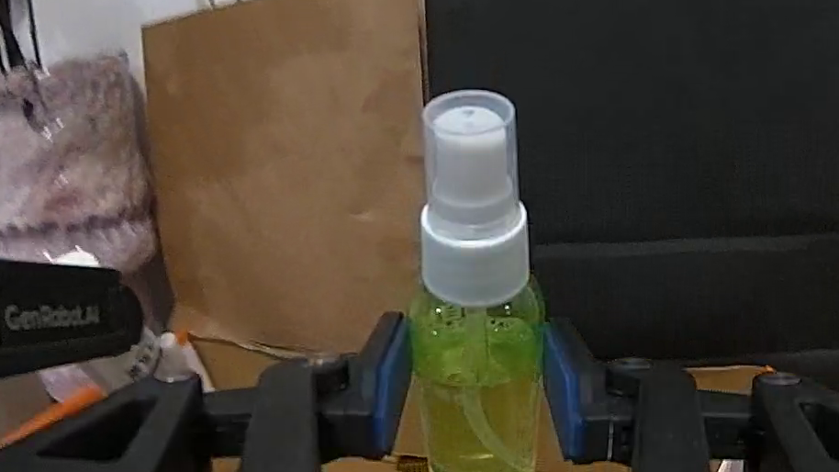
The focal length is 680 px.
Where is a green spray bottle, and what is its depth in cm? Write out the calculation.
Pixel: (477, 309)
Endpoints: (415, 300), (543, 306)
Apparent span = √((543 - 415)² + (306 - 300)²) = 128 px
Physical span ≈ 2.6 cm
Distance from the camera = focal length × physical span / apparent span = 680 × 2.6 / 128 = 13.8 cm
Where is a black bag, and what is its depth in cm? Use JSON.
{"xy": [697, 14], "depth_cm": 30.3}
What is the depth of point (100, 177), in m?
0.399
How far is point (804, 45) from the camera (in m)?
0.294
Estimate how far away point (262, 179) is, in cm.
40.3
